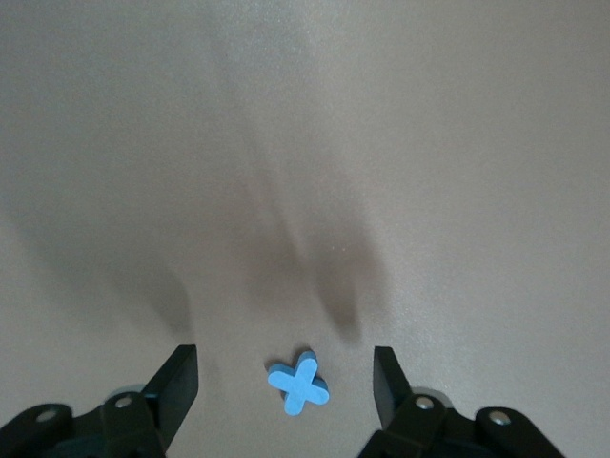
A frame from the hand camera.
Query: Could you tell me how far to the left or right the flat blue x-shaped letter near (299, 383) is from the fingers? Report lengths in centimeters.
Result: 0.7 centimeters to the right.
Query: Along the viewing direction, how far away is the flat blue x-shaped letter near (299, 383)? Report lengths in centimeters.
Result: About 16.7 centimeters.
